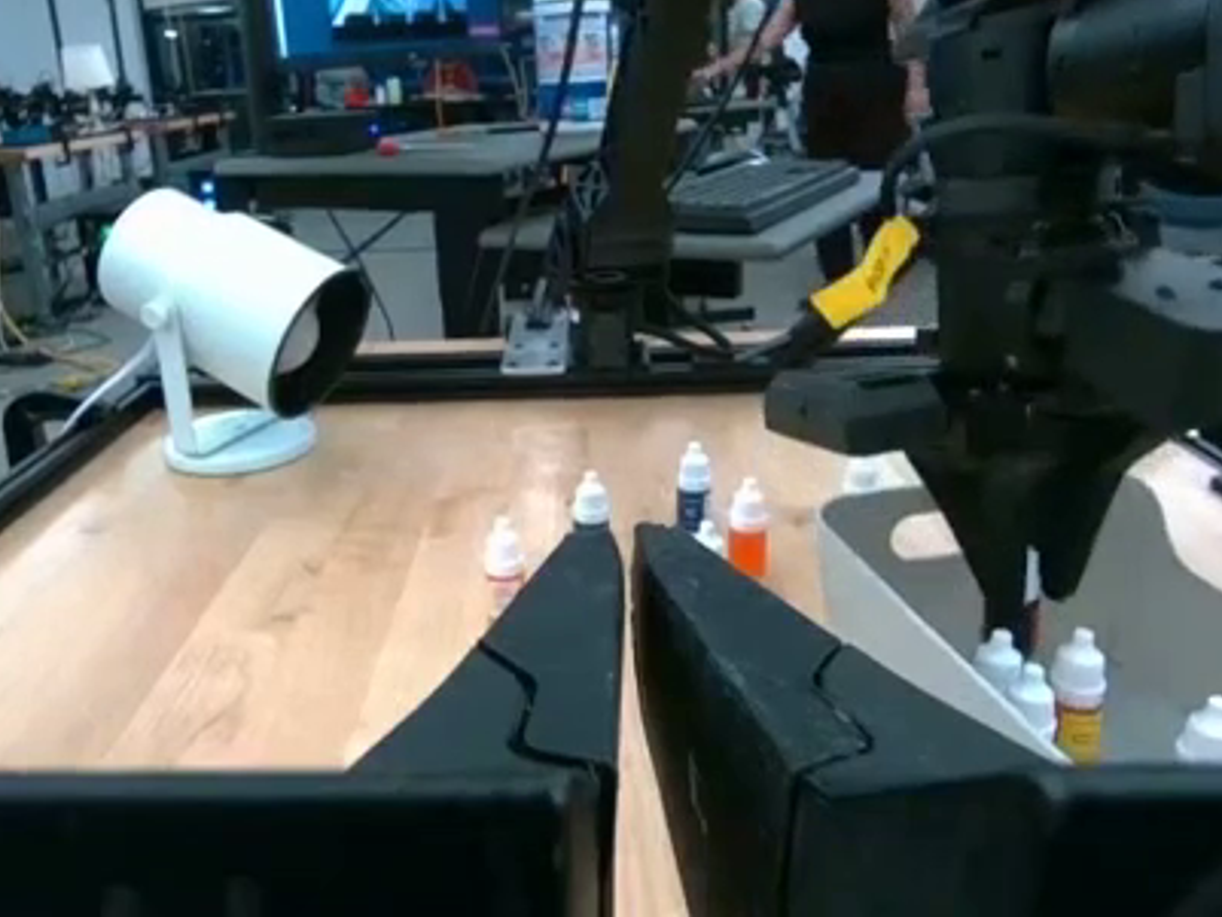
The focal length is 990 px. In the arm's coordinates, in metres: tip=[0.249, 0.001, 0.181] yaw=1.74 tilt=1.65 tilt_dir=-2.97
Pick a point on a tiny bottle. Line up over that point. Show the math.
Tiny bottle: pixel (748, 519)
Spot straight below the gripper: below the picture
Gap right in the picture ~ 0.091 m
Gap up in the picture ~ 0.350 m
Picture right, in the arm's axes = (cos(yaw), sin(yaw)) = (cos(1.74), sin(1.74)) = (-0.168, 0.986)
Picture up, in the arm's axes = (-sin(yaw), cos(yaw)) = (-0.986, -0.168)
Move = gap right * picture right + gap up * picture up = 0.091 * (-0.168, 0.986) + 0.350 * (-0.986, -0.168) = (-0.360, 0.031) m
Goal = tip + move = (0.249, 0.001) + (-0.360, 0.031) = (-0.111, 0.032) m
Length of the move = sqrt((-0.360)**2 + 0.031**2) = 0.361 m
Lined up to begin with (within 0.02 m)? 0.361 >= 0.02, so no
